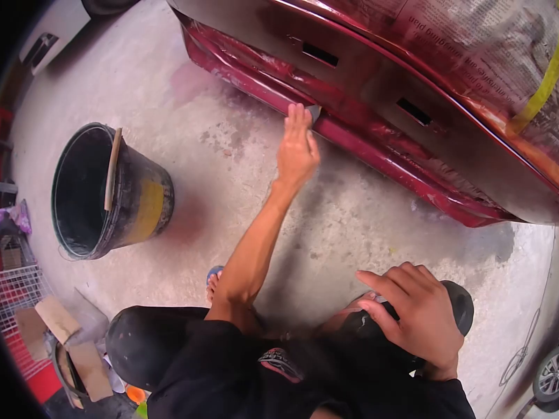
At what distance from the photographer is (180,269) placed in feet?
2.086

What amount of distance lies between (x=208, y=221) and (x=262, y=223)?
29.6cm

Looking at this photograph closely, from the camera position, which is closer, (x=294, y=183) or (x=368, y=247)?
(x=294, y=183)

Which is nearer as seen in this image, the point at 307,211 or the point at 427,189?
the point at 427,189

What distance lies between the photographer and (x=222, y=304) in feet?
1.050

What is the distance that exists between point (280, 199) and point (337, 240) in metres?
0.295

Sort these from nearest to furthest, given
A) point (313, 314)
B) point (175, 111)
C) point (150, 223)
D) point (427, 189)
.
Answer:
point (427, 189) → point (150, 223) → point (313, 314) → point (175, 111)

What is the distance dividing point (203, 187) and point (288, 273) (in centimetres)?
37.5

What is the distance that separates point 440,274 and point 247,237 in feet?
2.453

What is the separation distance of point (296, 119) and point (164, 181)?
16.79 inches

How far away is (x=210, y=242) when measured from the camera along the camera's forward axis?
63.9cm

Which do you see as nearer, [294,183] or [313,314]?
[294,183]

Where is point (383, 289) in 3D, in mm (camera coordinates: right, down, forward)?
(110, 87, 200)

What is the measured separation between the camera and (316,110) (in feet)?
1.375

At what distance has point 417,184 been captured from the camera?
419 mm

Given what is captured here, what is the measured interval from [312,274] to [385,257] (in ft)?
0.808

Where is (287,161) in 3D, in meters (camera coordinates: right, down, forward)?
(0.015, -0.095, 0.426)

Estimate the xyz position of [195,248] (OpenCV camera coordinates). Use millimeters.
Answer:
(-267, 119, 638)

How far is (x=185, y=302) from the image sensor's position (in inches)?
24.93

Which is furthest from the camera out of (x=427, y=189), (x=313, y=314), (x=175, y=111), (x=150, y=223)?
(x=175, y=111)

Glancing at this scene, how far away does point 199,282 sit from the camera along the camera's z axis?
63.1 centimetres

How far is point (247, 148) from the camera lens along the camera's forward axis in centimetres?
65.2

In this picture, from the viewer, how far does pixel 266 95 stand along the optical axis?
439 millimetres
